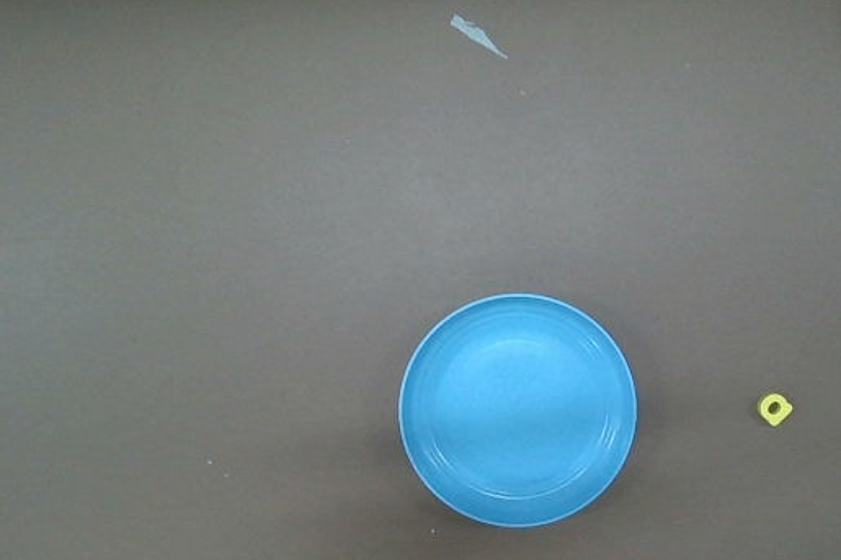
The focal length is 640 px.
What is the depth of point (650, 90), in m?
0.52
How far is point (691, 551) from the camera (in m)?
0.56
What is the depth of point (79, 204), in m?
0.53
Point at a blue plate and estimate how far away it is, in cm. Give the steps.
Location: (518, 395)
Edge pixels: (400, 410), (636, 410)
Size in the image = 636 - 400 = 236 px
True size ≈ 19.5 cm
Distance = focal length * true size / size in the image = 640 * 19.5 / 236 = 52.9 cm
